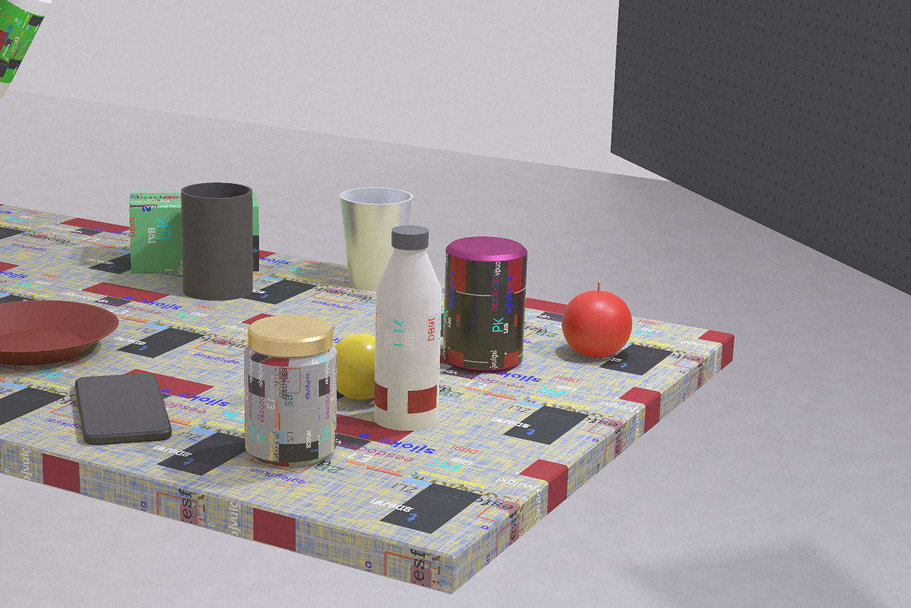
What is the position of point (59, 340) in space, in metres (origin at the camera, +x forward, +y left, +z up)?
(1.568, 0.367, -0.034)

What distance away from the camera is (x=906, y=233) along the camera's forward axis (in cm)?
479.9

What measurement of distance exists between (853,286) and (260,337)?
12.528ft

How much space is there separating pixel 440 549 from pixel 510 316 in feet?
1.261

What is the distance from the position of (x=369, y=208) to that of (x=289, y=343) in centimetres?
47.3

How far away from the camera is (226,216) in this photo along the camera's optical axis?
169.3cm

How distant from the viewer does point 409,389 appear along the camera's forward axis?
54.16 inches

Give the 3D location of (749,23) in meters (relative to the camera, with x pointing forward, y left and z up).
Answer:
(5.525, -0.959, 0.915)

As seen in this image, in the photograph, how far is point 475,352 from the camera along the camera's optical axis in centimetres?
152.0

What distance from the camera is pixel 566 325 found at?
156.5cm

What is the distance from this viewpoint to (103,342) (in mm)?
1579

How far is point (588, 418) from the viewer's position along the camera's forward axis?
4.674ft

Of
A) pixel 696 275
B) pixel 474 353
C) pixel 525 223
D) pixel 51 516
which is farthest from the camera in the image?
pixel 525 223

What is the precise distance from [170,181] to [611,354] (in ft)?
14.750

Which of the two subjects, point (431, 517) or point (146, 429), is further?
point (146, 429)

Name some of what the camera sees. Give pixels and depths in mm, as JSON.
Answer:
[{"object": "cup", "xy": [371, 231], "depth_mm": 1737}, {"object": "jar", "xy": [290, 390], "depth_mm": 1282}]

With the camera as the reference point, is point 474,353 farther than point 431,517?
Yes

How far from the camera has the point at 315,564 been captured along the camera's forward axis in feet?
9.974
